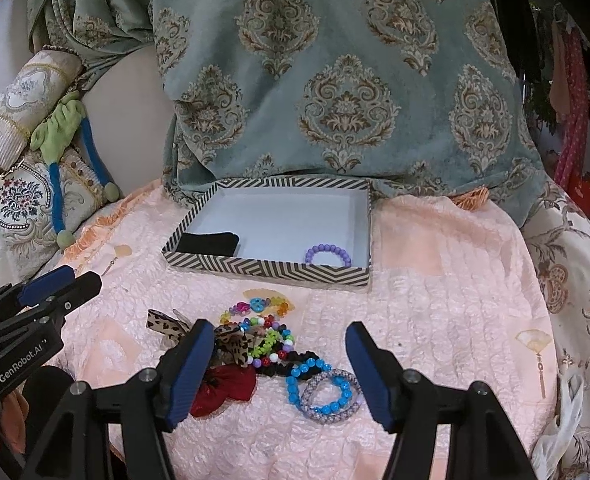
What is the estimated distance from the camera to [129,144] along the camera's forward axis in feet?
2.230

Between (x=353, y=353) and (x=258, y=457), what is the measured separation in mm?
168

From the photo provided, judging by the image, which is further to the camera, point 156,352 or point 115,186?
point 115,186

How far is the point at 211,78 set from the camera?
0.461 meters

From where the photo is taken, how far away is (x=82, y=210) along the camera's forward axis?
0.649m

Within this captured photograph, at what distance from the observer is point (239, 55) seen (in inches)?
17.45

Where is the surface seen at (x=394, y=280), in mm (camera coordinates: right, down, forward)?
(136, 54, 326)

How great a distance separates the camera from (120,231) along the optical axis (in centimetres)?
52.0

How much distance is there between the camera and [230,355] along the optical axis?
0.246 metres

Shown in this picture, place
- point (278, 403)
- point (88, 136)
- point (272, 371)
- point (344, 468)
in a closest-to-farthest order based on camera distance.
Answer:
point (344, 468), point (278, 403), point (272, 371), point (88, 136)

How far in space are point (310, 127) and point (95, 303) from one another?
53.2cm

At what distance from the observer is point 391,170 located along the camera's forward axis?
47.7cm

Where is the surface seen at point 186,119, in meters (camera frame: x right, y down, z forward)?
(-0.240, -0.280, 0.495)

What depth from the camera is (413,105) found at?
0.420 metres

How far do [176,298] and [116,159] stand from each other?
28.32 inches

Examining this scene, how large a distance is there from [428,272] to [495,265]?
141 mm

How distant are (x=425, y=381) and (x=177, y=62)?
26.07 inches

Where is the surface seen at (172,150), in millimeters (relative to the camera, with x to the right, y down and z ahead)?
(-315, -239, 582)

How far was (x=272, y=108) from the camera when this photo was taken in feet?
1.673

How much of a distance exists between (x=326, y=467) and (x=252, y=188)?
0.504 metres

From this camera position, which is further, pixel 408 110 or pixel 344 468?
pixel 408 110

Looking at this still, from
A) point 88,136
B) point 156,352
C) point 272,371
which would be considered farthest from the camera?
point 88,136

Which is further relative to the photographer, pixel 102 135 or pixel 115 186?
pixel 115 186
